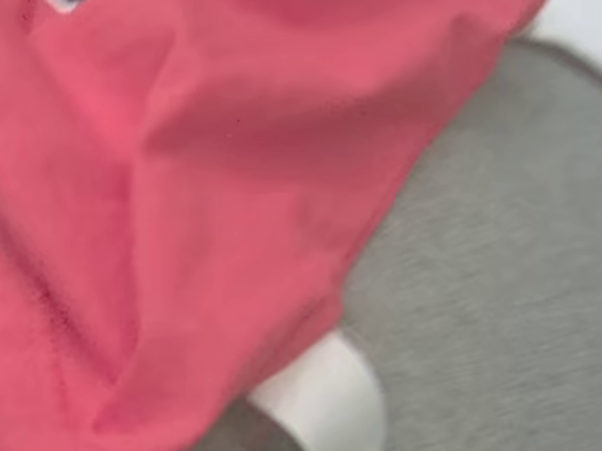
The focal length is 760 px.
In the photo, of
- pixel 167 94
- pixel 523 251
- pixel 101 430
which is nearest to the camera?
pixel 101 430

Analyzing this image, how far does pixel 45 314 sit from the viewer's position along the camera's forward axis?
0.494ft

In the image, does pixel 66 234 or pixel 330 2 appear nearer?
pixel 66 234

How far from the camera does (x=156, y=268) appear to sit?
0.145m

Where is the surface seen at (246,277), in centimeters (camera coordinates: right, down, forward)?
(-1.1, 1.0, 15.8)

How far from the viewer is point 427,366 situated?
0.617ft

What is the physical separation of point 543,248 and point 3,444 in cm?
16.0

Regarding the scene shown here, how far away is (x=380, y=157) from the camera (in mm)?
218

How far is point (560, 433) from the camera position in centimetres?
19.2

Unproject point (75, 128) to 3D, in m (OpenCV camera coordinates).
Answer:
(-0.050, -0.023, 0.171)

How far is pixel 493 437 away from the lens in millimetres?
183

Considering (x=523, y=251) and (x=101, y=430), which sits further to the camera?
(x=523, y=251)

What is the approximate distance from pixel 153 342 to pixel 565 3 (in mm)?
238

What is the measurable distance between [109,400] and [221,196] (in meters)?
0.056

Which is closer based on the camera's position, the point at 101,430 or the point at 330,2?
the point at 101,430

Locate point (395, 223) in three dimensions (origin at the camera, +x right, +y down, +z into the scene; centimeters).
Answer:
(2.4, 0.0, 21.6)

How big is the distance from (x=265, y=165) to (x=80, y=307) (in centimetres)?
6.1

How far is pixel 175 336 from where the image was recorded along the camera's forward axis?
13.9 cm

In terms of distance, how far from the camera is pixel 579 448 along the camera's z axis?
191mm

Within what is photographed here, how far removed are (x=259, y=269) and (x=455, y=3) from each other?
120 millimetres

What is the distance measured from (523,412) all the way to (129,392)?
10.1cm

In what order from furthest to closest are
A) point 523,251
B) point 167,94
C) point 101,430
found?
1. point 523,251
2. point 167,94
3. point 101,430

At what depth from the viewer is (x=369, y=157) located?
0.215 metres
